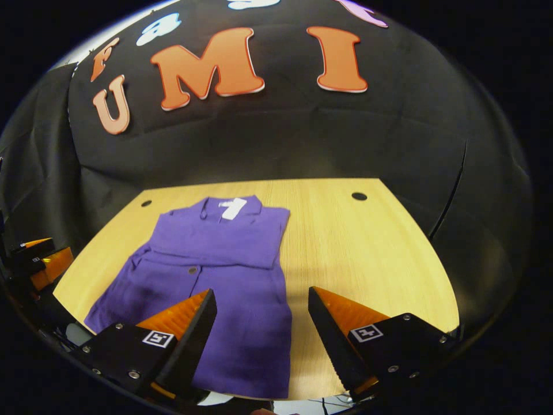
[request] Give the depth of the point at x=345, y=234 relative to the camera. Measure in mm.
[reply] It's 429 millimeters away.
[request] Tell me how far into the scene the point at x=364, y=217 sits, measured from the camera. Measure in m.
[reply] That's 0.483 meters.
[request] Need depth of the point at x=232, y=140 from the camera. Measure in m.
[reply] 0.573 meters, roughly.
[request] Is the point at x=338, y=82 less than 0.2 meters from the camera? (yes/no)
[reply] no
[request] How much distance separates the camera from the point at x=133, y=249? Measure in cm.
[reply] That's 40.7 centimeters.
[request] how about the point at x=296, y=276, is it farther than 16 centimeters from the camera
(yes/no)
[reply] yes
